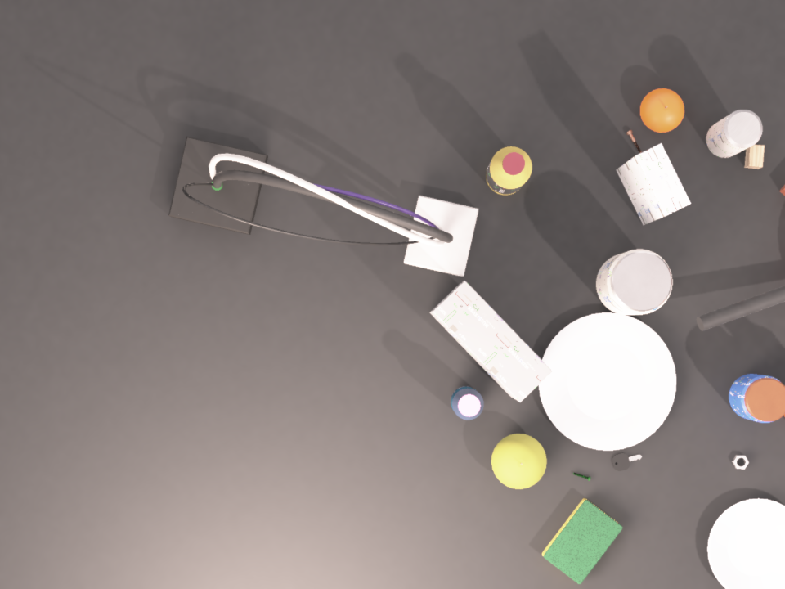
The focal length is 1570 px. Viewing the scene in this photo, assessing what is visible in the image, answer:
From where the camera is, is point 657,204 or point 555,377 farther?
point 555,377

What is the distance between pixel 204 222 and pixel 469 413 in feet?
1.547

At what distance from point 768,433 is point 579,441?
0.908ft

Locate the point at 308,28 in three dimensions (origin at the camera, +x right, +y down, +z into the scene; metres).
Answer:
(-0.123, -0.389, 2.296)

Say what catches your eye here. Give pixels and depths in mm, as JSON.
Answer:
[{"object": "plate", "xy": [749, 546], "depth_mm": 2274}, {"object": "block", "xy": [755, 156], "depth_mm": 2261}]

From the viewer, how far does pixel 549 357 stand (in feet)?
7.442

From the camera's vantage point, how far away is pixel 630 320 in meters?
2.268

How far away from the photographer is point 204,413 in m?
2.285

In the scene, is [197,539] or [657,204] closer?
[657,204]

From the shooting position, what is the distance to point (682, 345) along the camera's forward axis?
2284 millimetres

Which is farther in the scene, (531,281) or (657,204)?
(531,281)

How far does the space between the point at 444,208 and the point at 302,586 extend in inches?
23.05

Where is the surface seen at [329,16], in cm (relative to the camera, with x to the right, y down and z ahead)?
(-9.3, -40.6, 229.6)

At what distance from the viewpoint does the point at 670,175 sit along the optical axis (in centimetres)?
209.7

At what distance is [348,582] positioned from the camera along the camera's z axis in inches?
89.74

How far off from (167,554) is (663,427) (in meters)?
0.744

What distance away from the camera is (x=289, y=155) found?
2293 mm

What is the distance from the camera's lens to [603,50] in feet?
7.525
